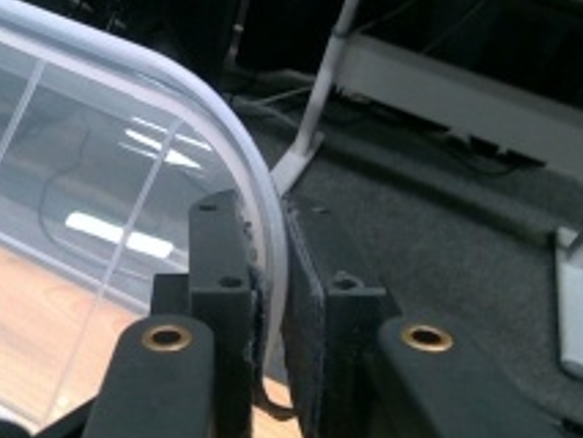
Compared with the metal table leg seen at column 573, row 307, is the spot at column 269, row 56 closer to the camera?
Nope

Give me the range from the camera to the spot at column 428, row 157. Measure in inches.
Close to 73.8 inches.

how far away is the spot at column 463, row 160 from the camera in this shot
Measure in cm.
I'd estimate 190.1 centimetres.

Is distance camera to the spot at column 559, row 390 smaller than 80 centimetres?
Nope

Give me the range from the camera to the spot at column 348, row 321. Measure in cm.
Around 7.7 centimetres.

